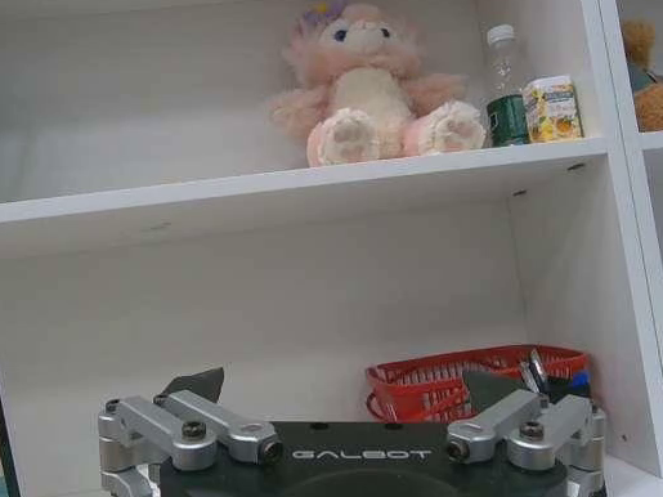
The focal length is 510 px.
> How far does the point at x=549, y=322 sit from the red basket at x=420, y=393, in millimetres? Roughly is fine. Say it as you would aloud.
Two hundred fifty millimetres.
> distance from the point at x=618, y=5 to the point at x=461, y=121, in millimetres? Roughly is fine. Say it as you would aloud.
Four hundred eighty-one millimetres.
> Which is closer: the red basket at x=420, y=393, the point at x=7, y=475?
The point at x=7, y=475.
> Is the point at x=461, y=121 nearer than 1300 millimetres to the camera or not? True or false?
True.
> What is the true 3D distance from the point at x=323, y=240 to the point at x=124, y=334, in millimetres? Roughly is fine. Say it as you would aloud.
Three hundred six millimetres.
